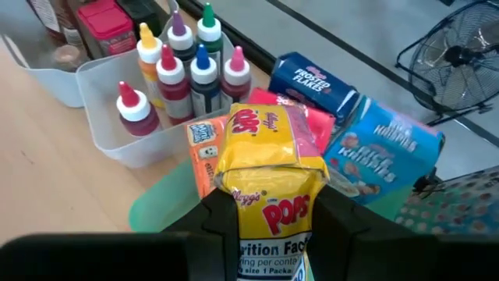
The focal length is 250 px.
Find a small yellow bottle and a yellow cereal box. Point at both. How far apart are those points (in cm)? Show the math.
Small yellow bottle: pixel (150, 44), depth ≈ 26.8 cm
Yellow cereal box: pixel (270, 172), depth ≈ 8.1 cm
Offset in the image plane ≈ 15.8 cm
Depth offset = 26.8 − 8.1 = 18.7 cm
Straight-line distance = √(offset in the image plane² + depth offset²) = √(15.8² + 18.7²) = 24.5 cm
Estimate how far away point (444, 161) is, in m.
1.355
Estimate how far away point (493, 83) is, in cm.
111.9
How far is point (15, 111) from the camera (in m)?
0.328
